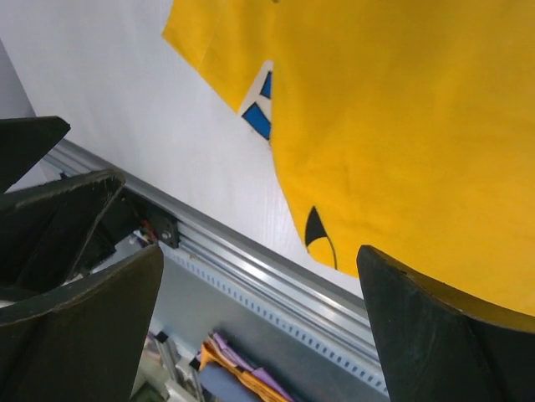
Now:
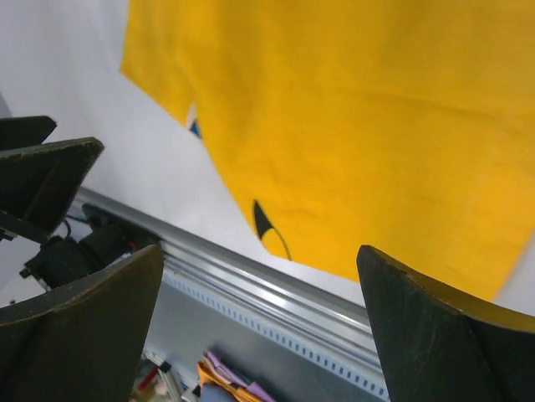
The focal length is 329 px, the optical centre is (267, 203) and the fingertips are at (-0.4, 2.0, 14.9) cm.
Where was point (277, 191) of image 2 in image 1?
[343, 202]
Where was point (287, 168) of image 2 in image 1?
[363, 181]
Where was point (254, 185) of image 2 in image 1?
[317, 192]
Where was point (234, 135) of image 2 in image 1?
[310, 138]
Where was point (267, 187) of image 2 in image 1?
[332, 196]
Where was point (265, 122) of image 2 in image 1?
[349, 128]
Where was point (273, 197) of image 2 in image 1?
[337, 207]
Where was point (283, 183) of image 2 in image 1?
[353, 195]
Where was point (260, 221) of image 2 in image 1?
[313, 228]
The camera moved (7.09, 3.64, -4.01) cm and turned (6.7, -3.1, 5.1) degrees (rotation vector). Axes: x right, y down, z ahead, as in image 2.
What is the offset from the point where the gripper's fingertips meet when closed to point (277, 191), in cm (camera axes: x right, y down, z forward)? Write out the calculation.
Same point in image 1: (343, 202)
Lens distortion: small
Corrected for the turn = (343, 202) rotated by (-6.7, 3.1, -5.1) degrees = (364, 233)
Parallax in x = 364 - 277 = 87 px
Pixels from centre = 364 - 267 = 97 px
Depth = (focal length * move right - pixels from centre * move ahead) / parallax = (329 * 7.09 - 97 * (-4.01)) / 87 = (2332.61 - (-388.97)) / 87 = 2721.58 / 87 = 31.3 cm
Right of the camera = (x - centre x) * depth / focal length = (277 - 267) * 31.3 / 329 = 1.0 cm
Down from the camera = (y - centre y) * depth / focal length = (191 - 203) * 31.3 / 329 = -1.1 cm
Offset = (right, down, depth) - fingertips = (1.0, -1.1, 31.3) - (-0.4, 2.0, 14.9) = (1.4, -3.1, 16.4) cm
Between the fingers? no
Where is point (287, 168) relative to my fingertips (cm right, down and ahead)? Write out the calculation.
Same point in image 1: (363, 181)
Lens distortion: small
Corrected for the turn = (363, 181) rotated by (-6.7, 3.1, -5.1) degrees = (382, 210)
Parallax in x = 382 - 287 = 95 px
Pixels from centre = 382 - 267 = 115 px
Depth = (focal length * move right - pixels from centre * move ahead) / parallax = (329 * 7.09 - 115 * (-4.01)) / 95 = (2332.61 - (-461.15)) / 95 = 2793.76 / 95 = 29.4 cm
Right of the camera = (x - centre x) * depth / focal length = (287 - 267) * 29.4 / 329 = 1.8 cm
Down from the camera = (y - centre y) * depth / focal length = (168 - 203) * 29.4 / 329 = -3.1 cm
Offset = (right, down, depth) - fingertips = (1.8, -3.1, 29.4) - (-0.4, 2.0, 14.9) = (2.2, -5.1, 14.5) cm
Between the fingers? no
